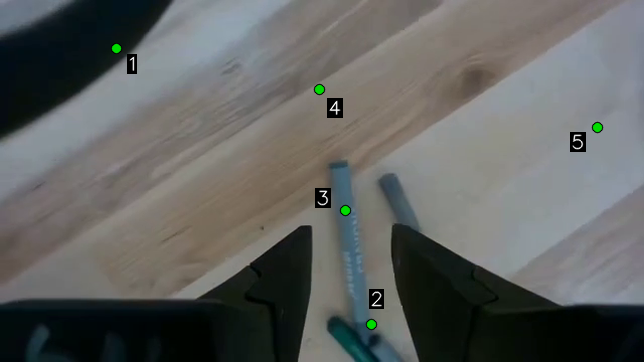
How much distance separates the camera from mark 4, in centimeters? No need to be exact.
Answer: 14
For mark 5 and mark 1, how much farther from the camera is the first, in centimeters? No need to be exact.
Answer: 3
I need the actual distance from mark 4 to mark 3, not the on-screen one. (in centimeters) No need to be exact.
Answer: 5
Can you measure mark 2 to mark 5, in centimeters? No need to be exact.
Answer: 15
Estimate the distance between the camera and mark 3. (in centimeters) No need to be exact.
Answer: 15
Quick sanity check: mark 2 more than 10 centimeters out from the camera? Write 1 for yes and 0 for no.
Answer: 1
